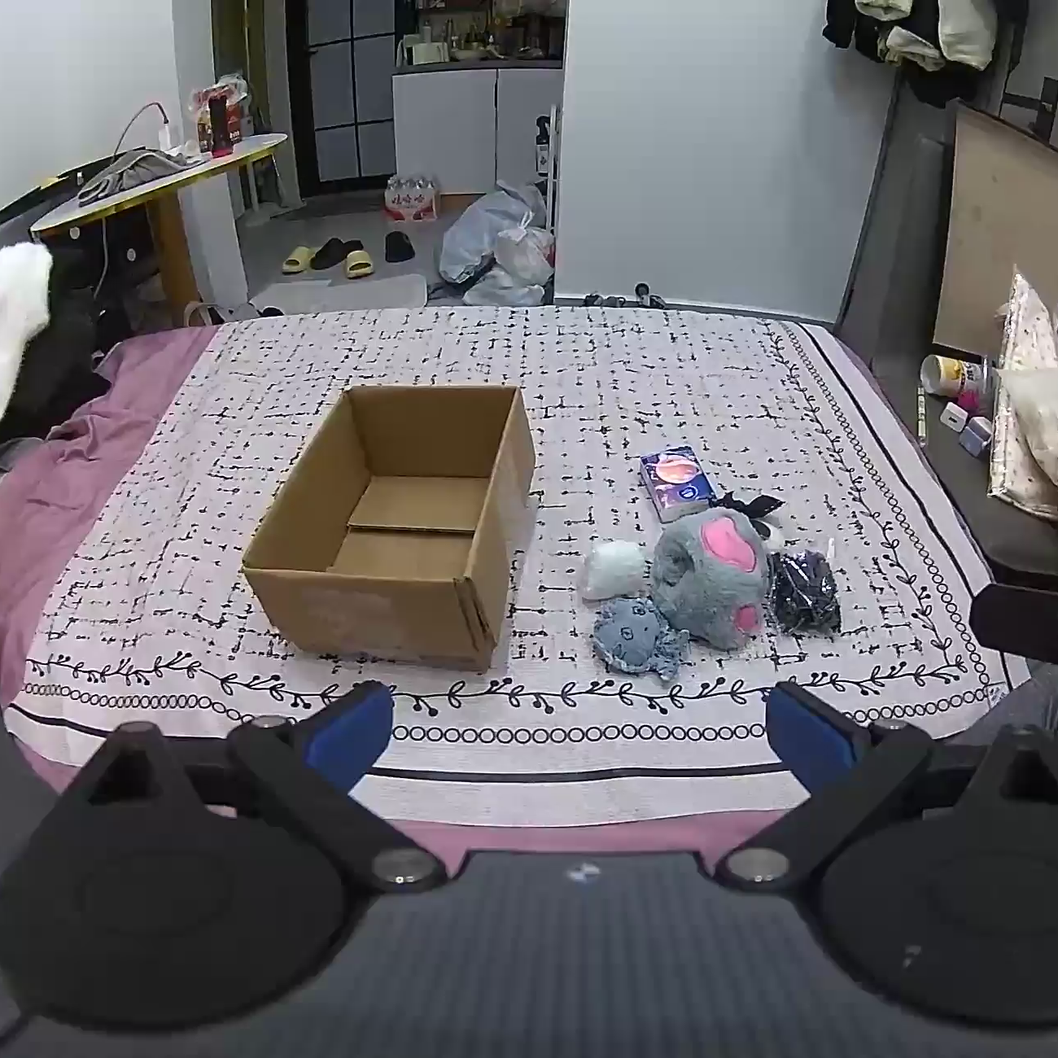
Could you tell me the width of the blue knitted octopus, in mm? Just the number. 71
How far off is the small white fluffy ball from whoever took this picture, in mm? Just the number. 444
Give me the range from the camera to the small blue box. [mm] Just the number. 550
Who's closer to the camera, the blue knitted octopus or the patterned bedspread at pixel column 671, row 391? blue knitted octopus
